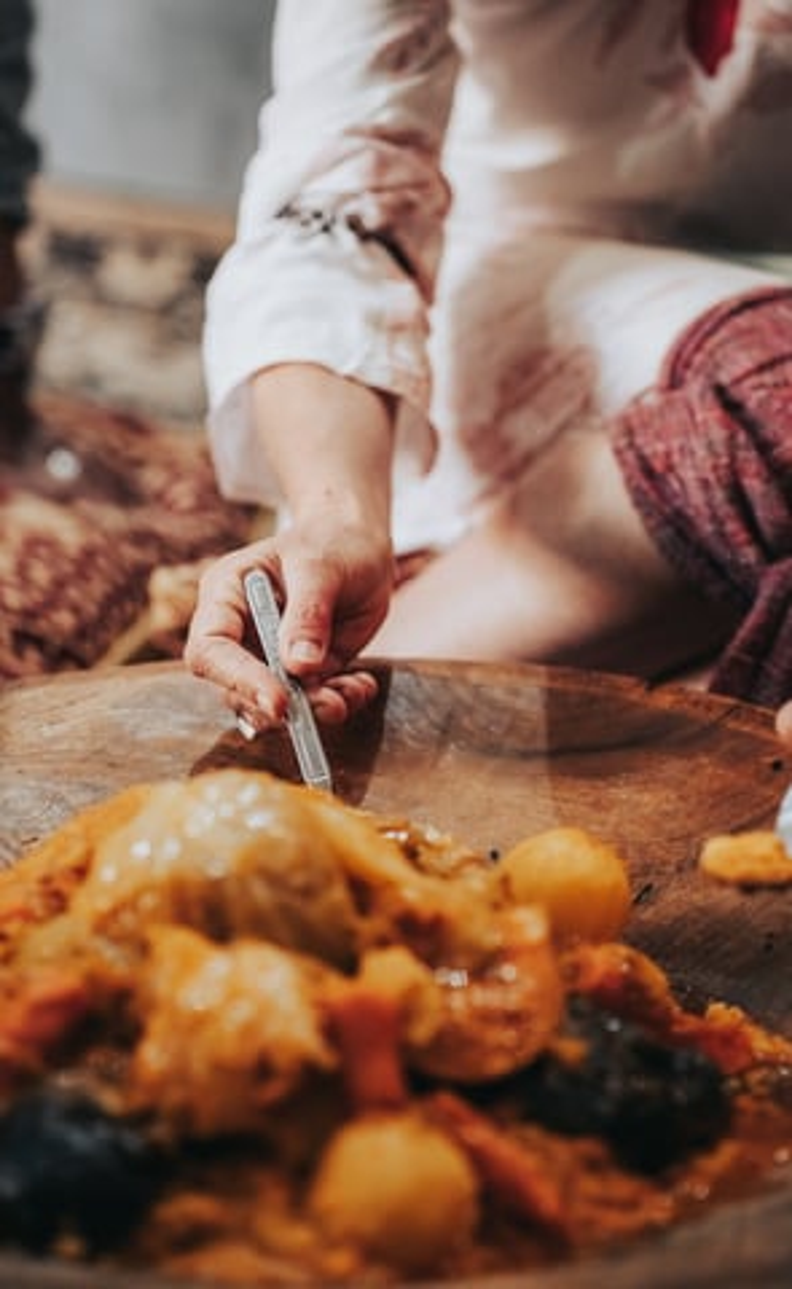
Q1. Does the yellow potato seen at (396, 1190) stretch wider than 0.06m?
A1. no

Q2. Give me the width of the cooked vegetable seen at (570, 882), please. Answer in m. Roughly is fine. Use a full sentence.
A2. To fit around the cooked vegetable seen at (570, 882), the fingers should spread 0.05m.

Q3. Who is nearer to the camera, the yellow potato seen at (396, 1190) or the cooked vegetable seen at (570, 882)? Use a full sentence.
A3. Measured from the camera, the closer of the yellow potato seen at (396, 1190) and the cooked vegetable seen at (570, 882) is the yellow potato.

